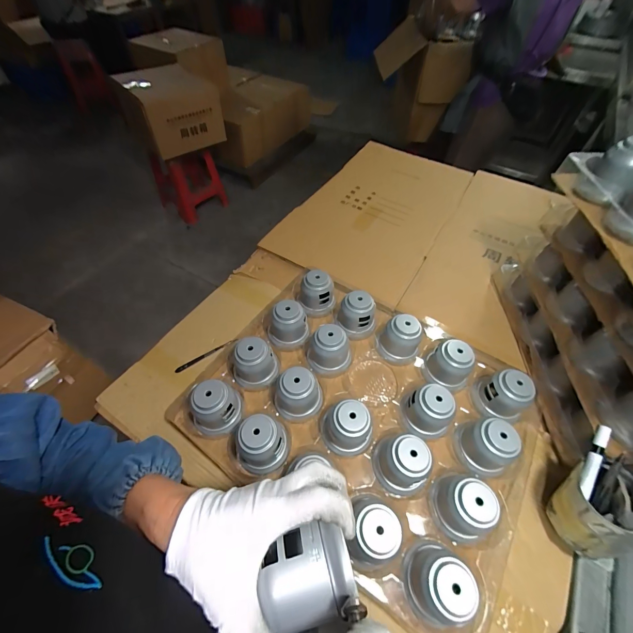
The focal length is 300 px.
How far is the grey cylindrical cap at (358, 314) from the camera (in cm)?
65.1
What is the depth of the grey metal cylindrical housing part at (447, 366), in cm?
57.1
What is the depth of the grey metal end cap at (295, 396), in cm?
54.0
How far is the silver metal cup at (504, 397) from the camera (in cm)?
54.4
